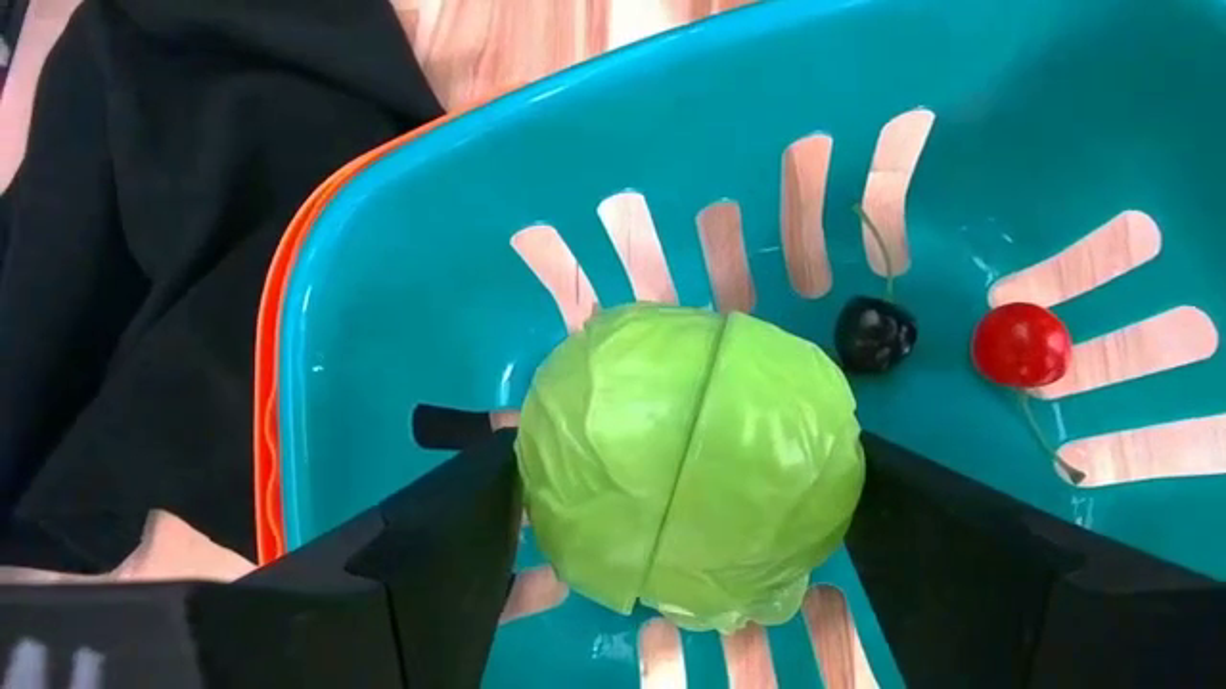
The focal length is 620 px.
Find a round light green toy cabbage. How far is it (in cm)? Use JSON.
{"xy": [686, 446], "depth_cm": 8.1}
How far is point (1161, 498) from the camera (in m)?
0.164
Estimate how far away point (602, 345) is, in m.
0.089
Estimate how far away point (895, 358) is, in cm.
19.0
